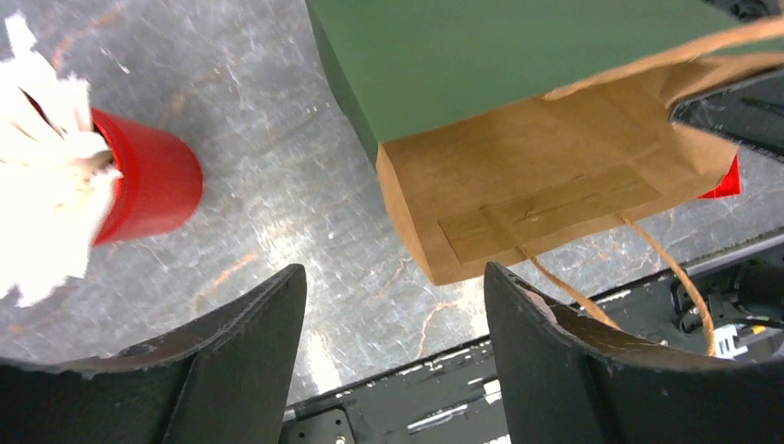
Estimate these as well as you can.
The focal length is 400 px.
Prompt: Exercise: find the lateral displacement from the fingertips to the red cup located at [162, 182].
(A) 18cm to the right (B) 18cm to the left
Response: B

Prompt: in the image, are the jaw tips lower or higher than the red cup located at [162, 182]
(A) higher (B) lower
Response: B

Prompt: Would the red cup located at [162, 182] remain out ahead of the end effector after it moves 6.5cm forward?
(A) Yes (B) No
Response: A

